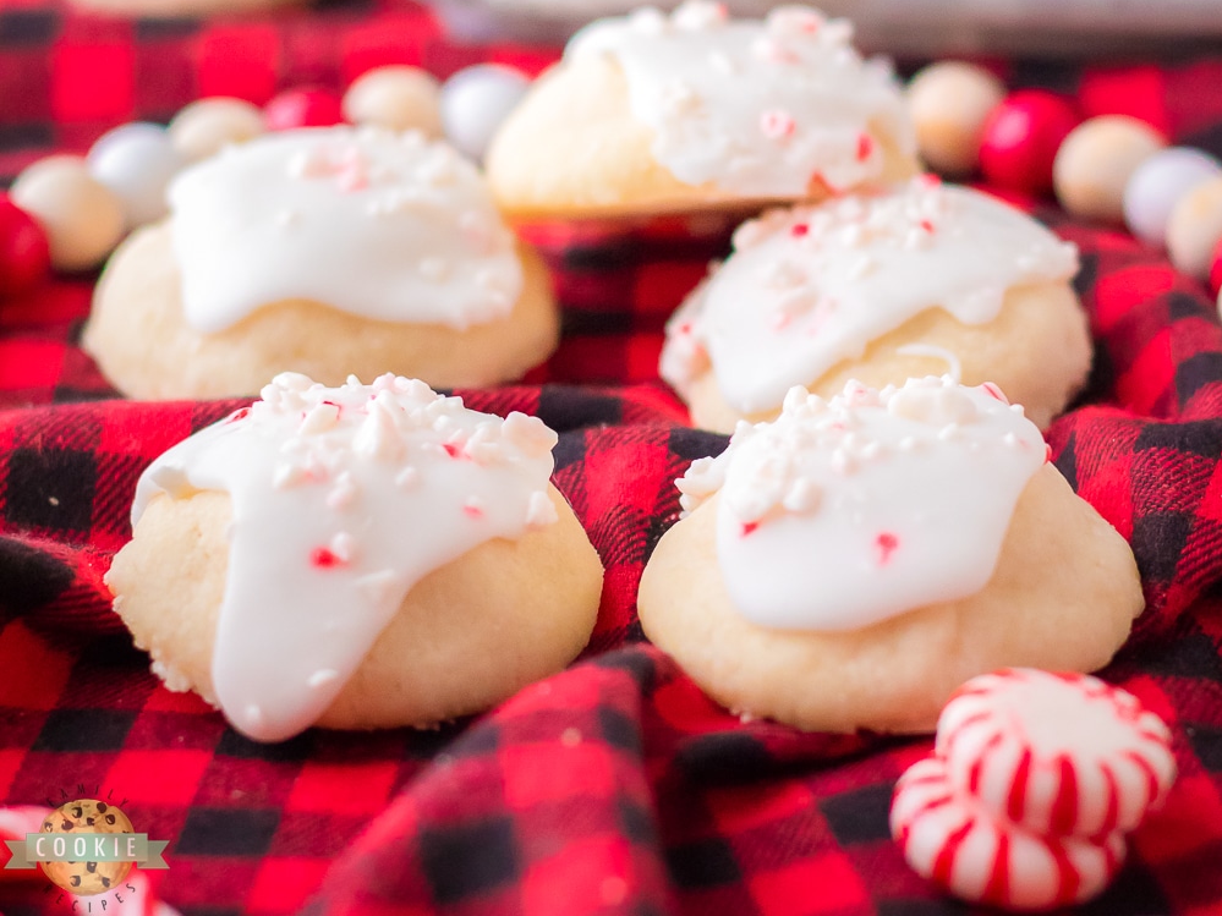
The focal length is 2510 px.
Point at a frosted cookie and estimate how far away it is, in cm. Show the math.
Pixel: (883, 561)
Edges: (641, 583), (1121, 539)
Apparent size = sqrt((1121 - 641)^2 + (583 - 539)^2) = 482 px
Actual size ≈ 4.9 cm
Depth = focal length * actual size / apparent size = 2510 * 4.9 / 482 = 25.5 cm
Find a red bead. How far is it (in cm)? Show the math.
Pixel: (1024, 140)
Edges: (998, 185), (1052, 94)
Apparent size = sqrt((1052 - 998)^2 + (185 - 94)^2) = 106 px
Actual size ≈ 1.5 cm
Depth = focal length * actual size / apparent size = 2510 * 1.5 / 106 = 35.5 cm
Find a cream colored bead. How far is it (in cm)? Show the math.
Pixel: (71, 212)
Edges: (34, 162), (104, 257)
Apparent size = sqrt((104 - 34)^2 + (257 - 162)^2) = 118 px
Actual size ≈ 1.6 cm
Depth = focal length * actual size / apparent size = 2510 * 1.6 / 118 = 34.0 cm
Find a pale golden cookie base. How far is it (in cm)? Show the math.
Pixel: (910, 651)
Edges: (659, 646), (1139, 593)
Apparent size = sqrt((1139 - 659)^2 + (646 - 593)^2) = 483 px
Actual size ≈ 4.9 cm
Depth = focal length * actual size / apparent size = 2510 * 4.9 / 483 = 25.5 cm
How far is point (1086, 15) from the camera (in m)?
0.351
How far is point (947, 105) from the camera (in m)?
0.352
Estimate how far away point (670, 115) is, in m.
0.302
